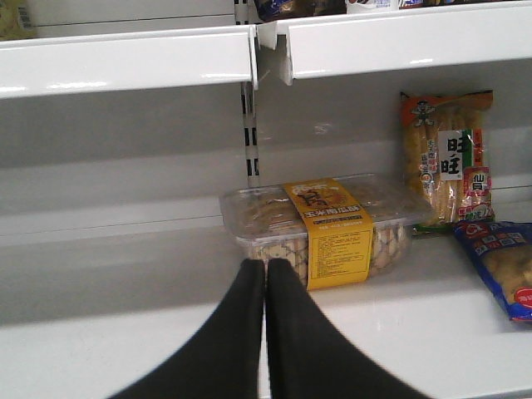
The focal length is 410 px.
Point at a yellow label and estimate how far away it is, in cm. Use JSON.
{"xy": [328, 225], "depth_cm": 44.9}
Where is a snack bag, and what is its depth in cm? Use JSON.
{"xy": [445, 153], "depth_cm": 58.9}
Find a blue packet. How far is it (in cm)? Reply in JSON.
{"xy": [503, 266], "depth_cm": 46.7}
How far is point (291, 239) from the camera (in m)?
0.454
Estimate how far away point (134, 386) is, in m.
0.061
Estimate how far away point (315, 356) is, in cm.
7.0
